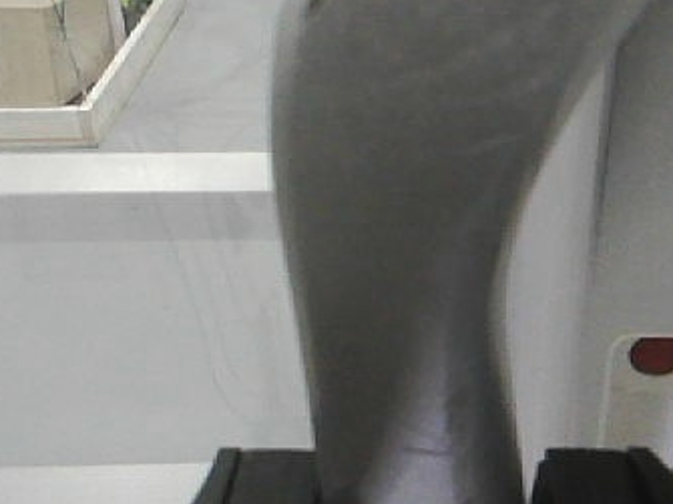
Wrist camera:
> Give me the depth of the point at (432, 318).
3.2 inches
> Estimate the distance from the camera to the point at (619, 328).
7.9 inches
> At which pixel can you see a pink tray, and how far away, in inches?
Can't see any pink tray
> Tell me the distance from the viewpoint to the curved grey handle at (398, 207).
3.0 inches
